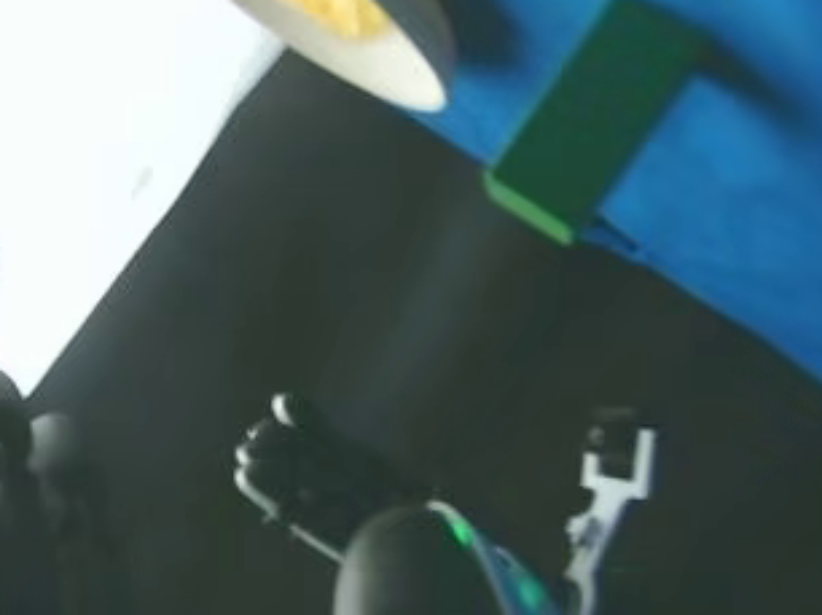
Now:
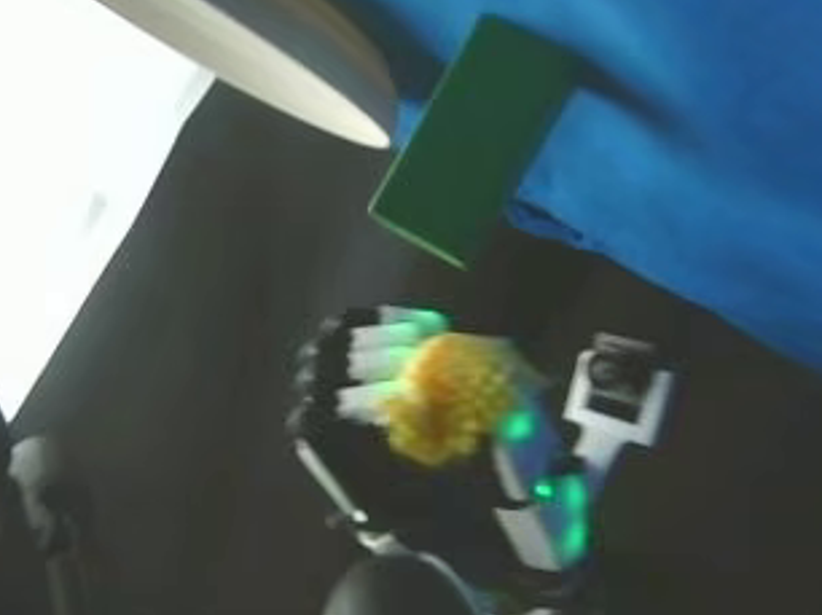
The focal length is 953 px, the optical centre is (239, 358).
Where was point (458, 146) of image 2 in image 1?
[579, 117]
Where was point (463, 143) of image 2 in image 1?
[585, 115]
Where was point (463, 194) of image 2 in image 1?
[580, 166]
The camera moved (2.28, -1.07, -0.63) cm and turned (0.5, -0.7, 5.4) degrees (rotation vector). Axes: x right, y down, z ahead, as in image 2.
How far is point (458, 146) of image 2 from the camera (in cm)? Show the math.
Same point in image 1: (579, 117)
Lens distortion: too large to triangulate
Estimated depth ~ 20.9 cm
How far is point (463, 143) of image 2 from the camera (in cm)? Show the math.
Same point in image 1: (585, 115)
Lens distortion: too large to triangulate
Estimated depth ~ 20.9 cm
